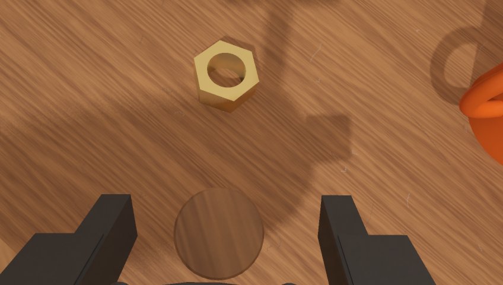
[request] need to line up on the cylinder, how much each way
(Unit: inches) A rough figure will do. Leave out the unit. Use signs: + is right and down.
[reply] 0, 1
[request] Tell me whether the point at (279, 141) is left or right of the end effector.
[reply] right
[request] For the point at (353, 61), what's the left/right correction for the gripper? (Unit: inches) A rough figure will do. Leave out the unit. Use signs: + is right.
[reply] 3
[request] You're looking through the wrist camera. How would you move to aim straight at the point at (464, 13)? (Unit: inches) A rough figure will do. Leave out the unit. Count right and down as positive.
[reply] 6, -2
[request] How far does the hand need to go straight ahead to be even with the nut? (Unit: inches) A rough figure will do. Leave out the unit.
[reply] 4
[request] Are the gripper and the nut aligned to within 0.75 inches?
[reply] nope
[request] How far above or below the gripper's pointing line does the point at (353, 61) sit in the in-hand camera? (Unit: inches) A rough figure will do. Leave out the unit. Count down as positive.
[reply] -1
